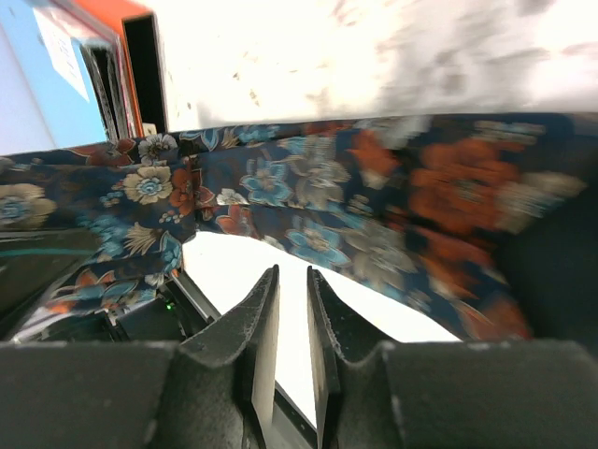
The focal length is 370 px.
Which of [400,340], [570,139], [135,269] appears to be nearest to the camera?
[570,139]

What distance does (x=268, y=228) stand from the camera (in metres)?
0.201

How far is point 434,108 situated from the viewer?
0.116 meters

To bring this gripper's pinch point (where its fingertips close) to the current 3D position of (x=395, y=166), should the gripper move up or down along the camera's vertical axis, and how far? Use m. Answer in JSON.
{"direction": "up", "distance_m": 0.041}

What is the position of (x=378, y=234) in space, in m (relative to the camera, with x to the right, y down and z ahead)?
(0.032, 0.003, 0.142)

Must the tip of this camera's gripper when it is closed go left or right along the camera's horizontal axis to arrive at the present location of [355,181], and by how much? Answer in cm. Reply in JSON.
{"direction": "right", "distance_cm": 2.3}

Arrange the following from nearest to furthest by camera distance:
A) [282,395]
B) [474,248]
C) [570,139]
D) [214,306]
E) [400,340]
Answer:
1. [570,139]
2. [474,248]
3. [400,340]
4. [282,395]
5. [214,306]

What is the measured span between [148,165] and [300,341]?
145mm

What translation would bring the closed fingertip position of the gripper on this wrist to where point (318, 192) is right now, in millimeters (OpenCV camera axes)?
(11, -35, 3)

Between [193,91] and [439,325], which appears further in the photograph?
[193,91]

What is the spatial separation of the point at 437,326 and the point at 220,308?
231mm

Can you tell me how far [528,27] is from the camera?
90 mm

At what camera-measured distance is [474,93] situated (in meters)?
0.105

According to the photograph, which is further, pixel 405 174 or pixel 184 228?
pixel 184 228

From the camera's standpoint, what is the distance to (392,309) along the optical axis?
164 mm

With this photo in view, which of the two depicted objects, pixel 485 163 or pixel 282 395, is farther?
pixel 282 395

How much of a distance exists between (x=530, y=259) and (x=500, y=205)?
0.67 inches

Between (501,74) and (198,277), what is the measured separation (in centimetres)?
30.5

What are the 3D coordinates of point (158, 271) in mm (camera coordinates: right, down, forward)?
(-79, 26, 207)

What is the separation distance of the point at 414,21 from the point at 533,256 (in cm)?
7.7

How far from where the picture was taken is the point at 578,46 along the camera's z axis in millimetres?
84

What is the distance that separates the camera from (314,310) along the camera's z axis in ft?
0.327

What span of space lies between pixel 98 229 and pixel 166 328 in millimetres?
228

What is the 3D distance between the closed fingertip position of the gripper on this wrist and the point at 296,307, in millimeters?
85

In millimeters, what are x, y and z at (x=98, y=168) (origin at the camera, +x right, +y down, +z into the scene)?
(-99, -28, 181)

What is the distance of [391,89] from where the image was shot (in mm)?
124

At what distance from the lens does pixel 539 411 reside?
31mm
